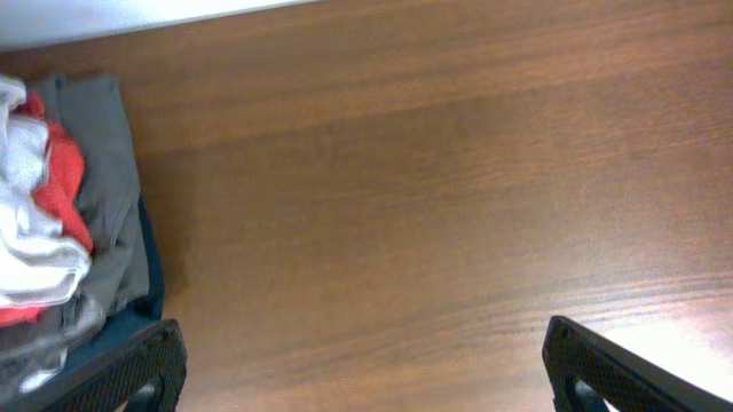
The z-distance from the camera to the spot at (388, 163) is 16 in.
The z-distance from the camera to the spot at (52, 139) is 13 in.
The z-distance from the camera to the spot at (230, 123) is 16 in.
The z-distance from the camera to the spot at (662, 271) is 16 in.
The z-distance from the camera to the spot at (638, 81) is 17 in.
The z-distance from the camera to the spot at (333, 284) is 16 in.
